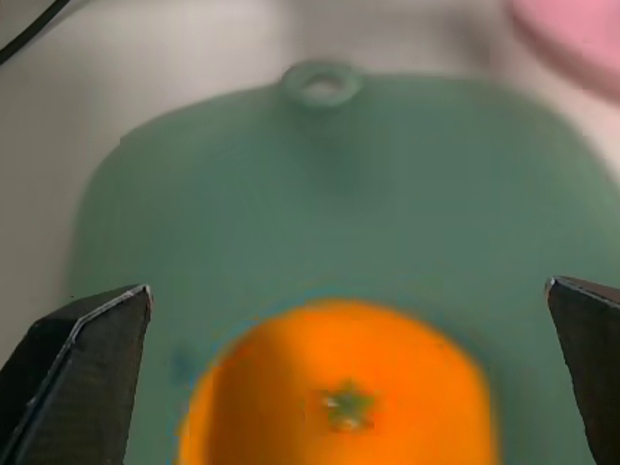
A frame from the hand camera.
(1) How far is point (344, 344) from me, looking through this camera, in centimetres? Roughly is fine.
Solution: 13 cm.
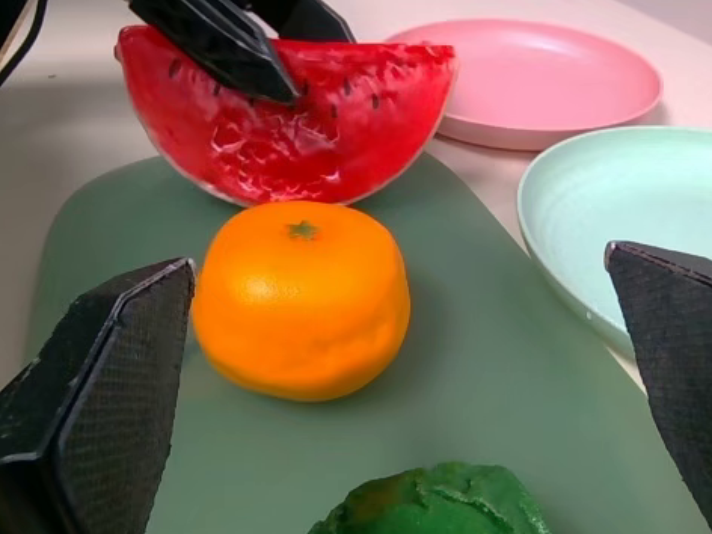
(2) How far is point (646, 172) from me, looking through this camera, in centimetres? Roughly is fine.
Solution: 32 cm.
